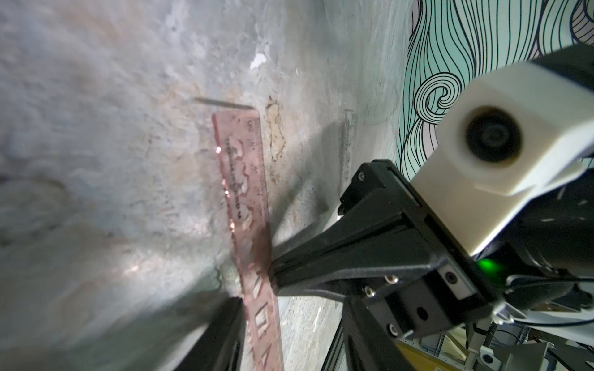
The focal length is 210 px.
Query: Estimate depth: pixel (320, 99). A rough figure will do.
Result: 0.14 m
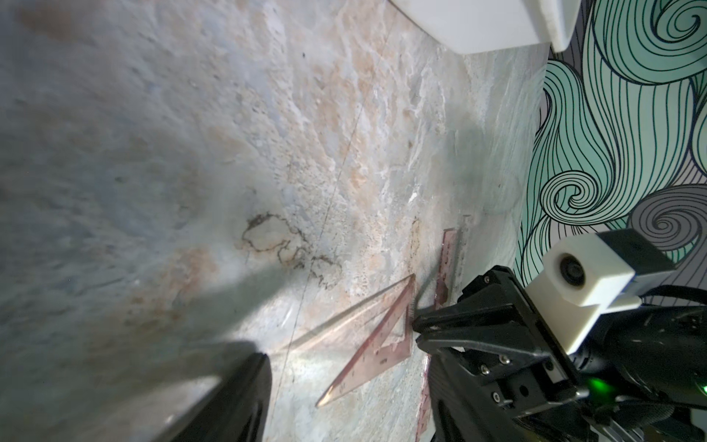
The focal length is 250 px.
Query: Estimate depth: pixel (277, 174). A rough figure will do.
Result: 0.09 m
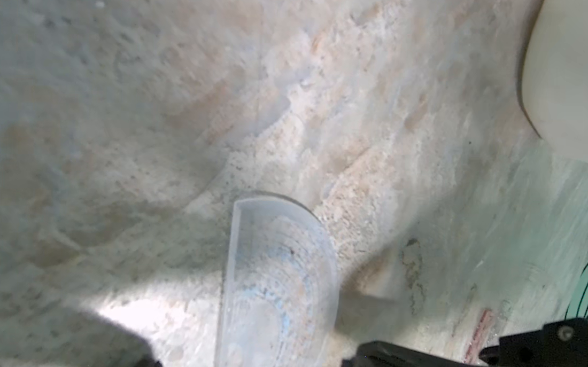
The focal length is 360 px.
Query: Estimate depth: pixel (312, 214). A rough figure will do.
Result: 0.12 m
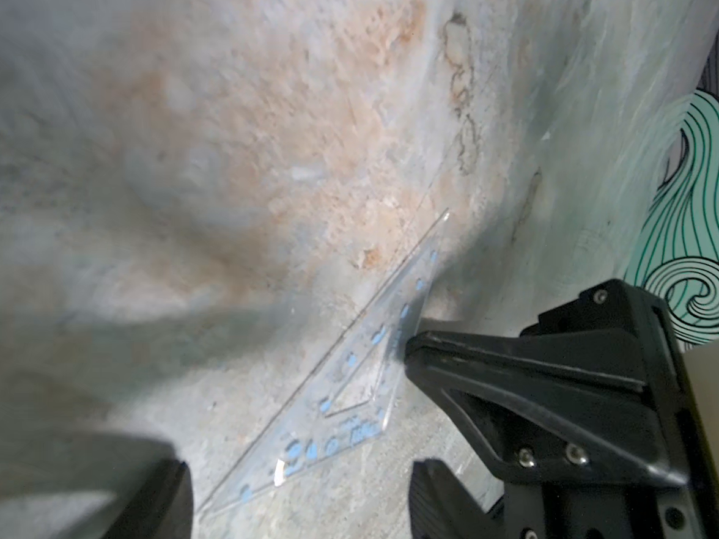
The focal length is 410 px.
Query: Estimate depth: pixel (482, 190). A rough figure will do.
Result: 0.18 m
